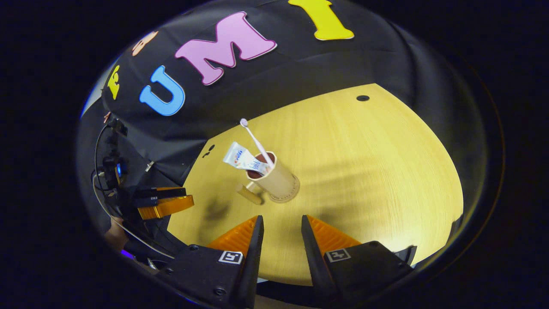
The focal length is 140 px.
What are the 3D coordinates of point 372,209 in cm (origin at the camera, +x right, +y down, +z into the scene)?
(18.7, 11.2, 20.0)

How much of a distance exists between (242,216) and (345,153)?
1.137 ft

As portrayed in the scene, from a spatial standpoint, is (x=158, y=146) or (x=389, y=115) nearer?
(x=389, y=115)

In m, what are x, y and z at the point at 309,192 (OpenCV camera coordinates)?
(0.081, 0.090, 0.309)

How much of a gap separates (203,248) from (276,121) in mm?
612

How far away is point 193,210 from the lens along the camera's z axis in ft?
1.665

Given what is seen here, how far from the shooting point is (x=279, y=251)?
23.9cm

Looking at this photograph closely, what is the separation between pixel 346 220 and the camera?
217mm

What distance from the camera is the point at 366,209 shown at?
0.209 m

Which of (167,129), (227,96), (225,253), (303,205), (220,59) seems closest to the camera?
(225,253)

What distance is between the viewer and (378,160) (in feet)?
0.834

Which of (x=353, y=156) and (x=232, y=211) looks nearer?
(x=353, y=156)

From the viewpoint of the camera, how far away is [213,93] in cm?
55.2

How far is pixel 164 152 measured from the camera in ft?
2.692

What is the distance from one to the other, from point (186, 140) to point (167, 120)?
24.1cm

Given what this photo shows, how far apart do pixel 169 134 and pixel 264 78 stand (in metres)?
0.787

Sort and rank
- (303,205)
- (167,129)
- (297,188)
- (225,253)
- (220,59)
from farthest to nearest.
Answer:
(167,129)
(220,59)
(297,188)
(303,205)
(225,253)

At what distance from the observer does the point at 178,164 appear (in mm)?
918

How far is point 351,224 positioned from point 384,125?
31.7 centimetres

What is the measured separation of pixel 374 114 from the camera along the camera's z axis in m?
0.338

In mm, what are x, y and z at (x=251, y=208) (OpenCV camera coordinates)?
(-69, 163, 365)

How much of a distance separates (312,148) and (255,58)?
1.490 feet

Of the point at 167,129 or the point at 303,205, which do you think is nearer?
the point at 303,205
